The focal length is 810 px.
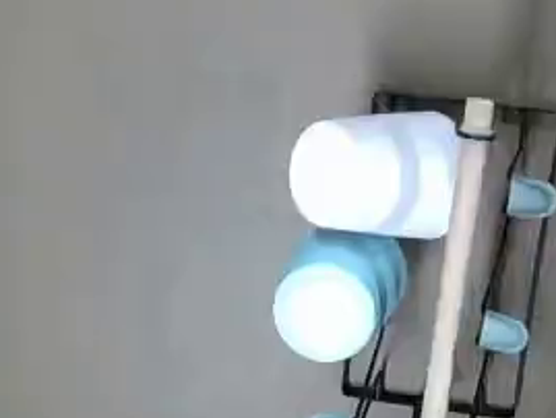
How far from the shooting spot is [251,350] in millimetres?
614

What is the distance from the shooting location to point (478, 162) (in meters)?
0.389

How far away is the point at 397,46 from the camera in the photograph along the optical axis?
55.4 centimetres

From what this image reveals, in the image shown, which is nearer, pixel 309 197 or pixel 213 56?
pixel 309 197

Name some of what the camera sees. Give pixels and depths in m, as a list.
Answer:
- light blue cup [337,296]: 0.425 m
- cup holder [443,311]: 0.407 m
- white cup [373,174]: 0.422 m

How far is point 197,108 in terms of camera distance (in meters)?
0.588

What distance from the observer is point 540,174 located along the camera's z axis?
54.8 centimetres

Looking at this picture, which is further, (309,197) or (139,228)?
(139,228)

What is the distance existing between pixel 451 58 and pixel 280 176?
0.483ft

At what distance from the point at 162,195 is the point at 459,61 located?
0.236 meters

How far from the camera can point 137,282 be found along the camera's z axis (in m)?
0.621

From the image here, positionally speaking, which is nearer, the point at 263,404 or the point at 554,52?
the point at 554,52

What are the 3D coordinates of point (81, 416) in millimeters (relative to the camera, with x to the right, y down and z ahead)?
(-155, 166, 651)

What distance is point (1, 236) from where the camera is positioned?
63.5cm

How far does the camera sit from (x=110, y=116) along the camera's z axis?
1.974 ft

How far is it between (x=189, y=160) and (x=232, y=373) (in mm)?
166

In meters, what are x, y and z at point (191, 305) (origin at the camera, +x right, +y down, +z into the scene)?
(-0.064, 0.073, 0.616)
